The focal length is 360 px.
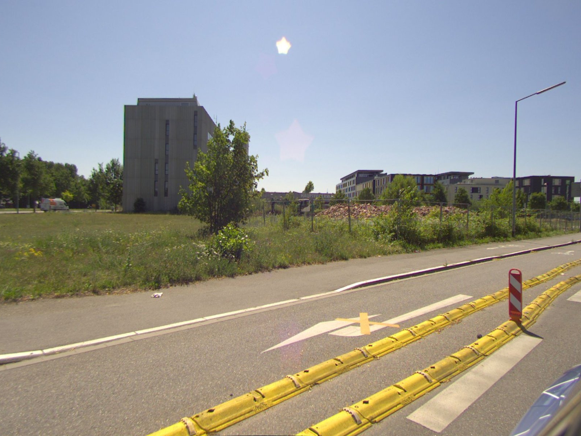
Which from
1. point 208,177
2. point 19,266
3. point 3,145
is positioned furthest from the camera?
point 3,145

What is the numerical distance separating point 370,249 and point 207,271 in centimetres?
650

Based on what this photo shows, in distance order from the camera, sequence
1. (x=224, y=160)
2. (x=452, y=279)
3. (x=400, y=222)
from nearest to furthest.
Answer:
(x=452, y=279)
(x=400, y=222)
(x=224, y=160)

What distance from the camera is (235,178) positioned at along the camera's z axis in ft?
53.7

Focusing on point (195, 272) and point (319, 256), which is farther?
point (319, 256)

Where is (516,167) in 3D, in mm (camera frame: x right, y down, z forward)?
(13852, -2982, 23187)

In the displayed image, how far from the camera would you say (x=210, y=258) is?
8143mm

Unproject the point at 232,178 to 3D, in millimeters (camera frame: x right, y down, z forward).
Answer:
(-2645, -1721, 16279)

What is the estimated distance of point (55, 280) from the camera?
20.1 ft

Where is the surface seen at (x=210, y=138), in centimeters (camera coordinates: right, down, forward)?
(-393, -371, 1726)

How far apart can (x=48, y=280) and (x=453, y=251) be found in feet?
43.6

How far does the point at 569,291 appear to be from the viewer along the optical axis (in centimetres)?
762

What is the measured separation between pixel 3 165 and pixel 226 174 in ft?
161

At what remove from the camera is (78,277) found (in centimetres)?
625

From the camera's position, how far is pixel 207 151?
17.4m

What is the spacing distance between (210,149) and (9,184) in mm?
50532

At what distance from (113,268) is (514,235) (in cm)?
2358

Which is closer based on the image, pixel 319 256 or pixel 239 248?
pixel 239 248

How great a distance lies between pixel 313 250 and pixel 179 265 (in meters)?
4.68

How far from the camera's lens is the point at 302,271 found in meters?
8.85

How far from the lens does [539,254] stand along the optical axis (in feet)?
49.6

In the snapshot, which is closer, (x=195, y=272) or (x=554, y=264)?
(x=195, y=272)

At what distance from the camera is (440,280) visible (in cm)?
859
